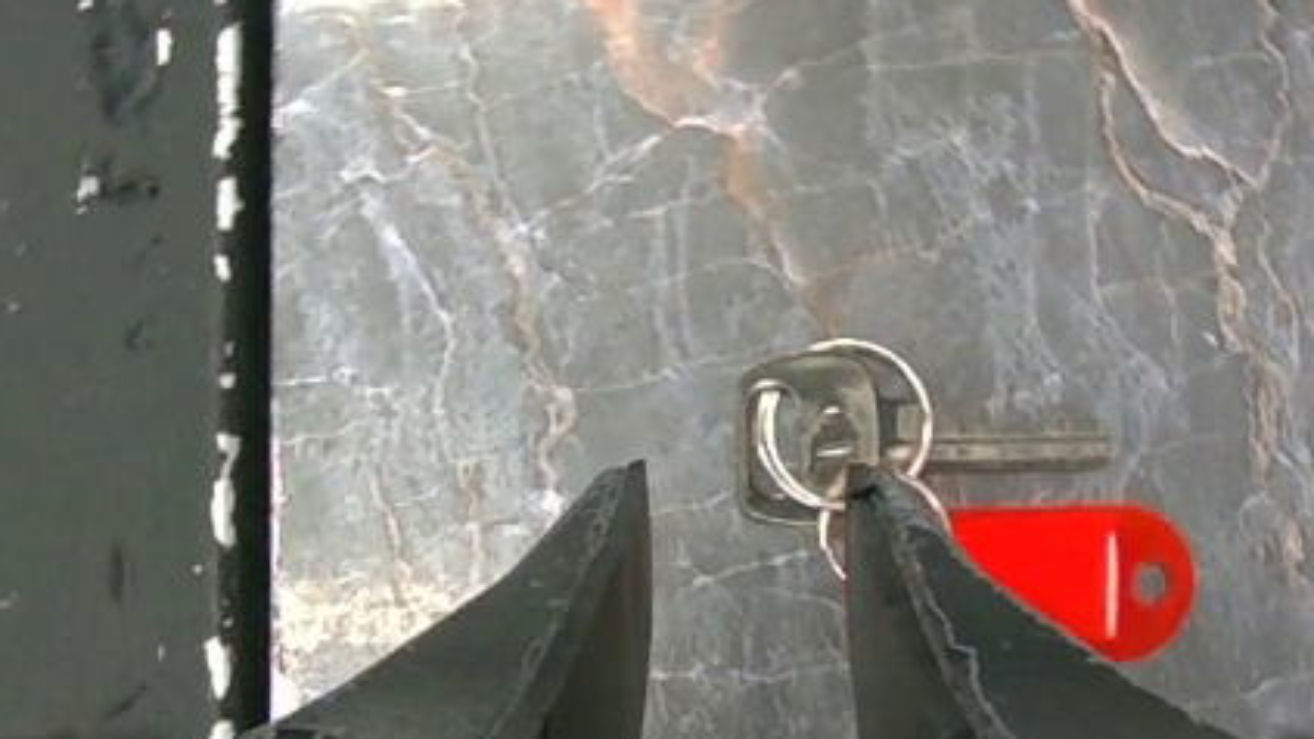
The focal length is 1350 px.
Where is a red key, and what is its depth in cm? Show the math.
Location: (1091, 563)
Opposite edges: (1008, 506), (1181, 616)
Size in pixels = sqrt((1181 - 1008)^2 + (616 - 506)^2) = 205 px
Actual size: about 2.9 cm
Depth = focal length * actual size / size in pixels = 1350 * 2.9 / 205 = 19.1 cm
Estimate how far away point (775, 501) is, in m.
0.18
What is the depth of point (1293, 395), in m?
0.19
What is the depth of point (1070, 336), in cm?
18.7
